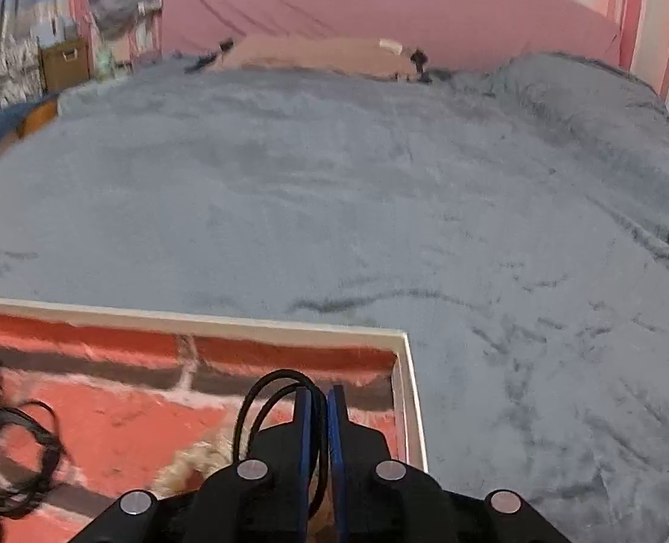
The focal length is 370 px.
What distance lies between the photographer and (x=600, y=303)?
281 mm

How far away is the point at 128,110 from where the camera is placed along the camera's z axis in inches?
25.22

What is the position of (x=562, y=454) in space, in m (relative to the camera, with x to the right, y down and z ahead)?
(0.136, 0.103, 0.169)

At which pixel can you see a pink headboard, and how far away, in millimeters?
(374,14), 1199 millimeters

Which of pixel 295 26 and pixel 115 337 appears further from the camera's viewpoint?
pixel 295 26

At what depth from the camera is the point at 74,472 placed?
13.5cm

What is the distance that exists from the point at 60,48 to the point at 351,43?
4.602ft

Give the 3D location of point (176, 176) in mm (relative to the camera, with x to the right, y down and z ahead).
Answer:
(-180, -114, 395)

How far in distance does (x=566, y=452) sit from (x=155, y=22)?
6.468ft

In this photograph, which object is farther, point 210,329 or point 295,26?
point 295,26

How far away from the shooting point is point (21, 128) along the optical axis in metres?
1.14

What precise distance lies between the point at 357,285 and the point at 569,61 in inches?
55.31

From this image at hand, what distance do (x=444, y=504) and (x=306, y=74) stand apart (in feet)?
3.61

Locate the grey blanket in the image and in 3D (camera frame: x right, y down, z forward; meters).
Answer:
(495, 224), at (0.169, -0.052, 0.364)

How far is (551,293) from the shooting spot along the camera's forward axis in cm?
28.4

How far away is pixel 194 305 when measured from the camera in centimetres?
23.9

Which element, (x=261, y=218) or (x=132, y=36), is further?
(x=132, y=36)

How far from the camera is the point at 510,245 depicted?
337 millimetres

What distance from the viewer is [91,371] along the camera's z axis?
187mm
